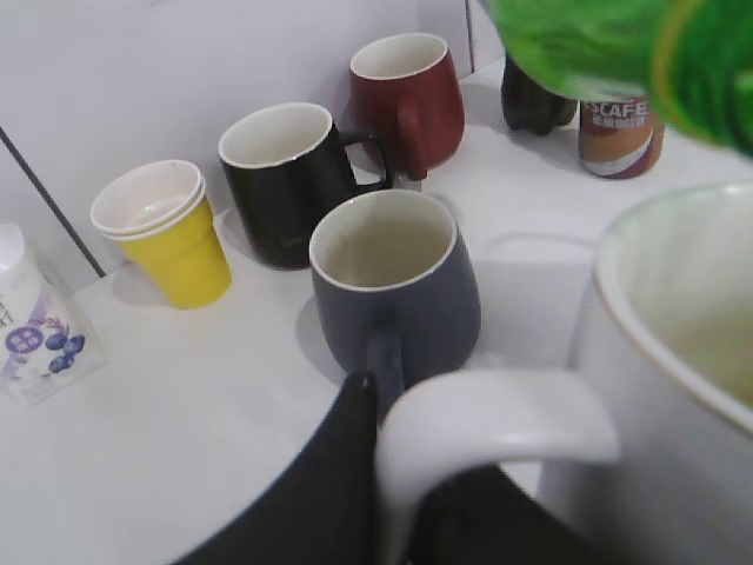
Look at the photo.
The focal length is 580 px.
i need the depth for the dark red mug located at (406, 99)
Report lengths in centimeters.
43.0 centimeters
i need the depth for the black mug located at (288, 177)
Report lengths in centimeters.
37.3 centimeters
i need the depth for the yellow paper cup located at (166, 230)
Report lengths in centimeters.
35.4 centimeters
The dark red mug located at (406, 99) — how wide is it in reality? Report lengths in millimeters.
86 millimeters
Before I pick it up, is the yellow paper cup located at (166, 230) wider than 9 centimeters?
nope
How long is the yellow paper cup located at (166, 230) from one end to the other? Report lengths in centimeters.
9.9 centimeters
